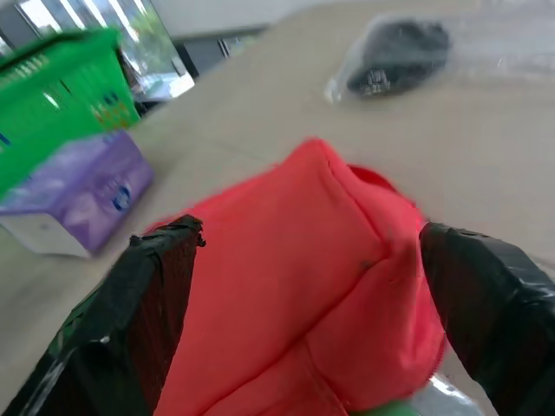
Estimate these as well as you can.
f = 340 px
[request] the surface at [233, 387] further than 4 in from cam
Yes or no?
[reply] Yes.
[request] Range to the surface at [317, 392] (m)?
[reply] It's 0.122 m away.
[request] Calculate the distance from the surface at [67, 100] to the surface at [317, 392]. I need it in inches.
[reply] About 20.6 in.
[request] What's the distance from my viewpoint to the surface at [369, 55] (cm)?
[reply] 34.6 cm.
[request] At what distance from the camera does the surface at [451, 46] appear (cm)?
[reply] Looks like 32.0 cm.
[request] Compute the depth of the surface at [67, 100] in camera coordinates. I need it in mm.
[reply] Close to 481 mm.
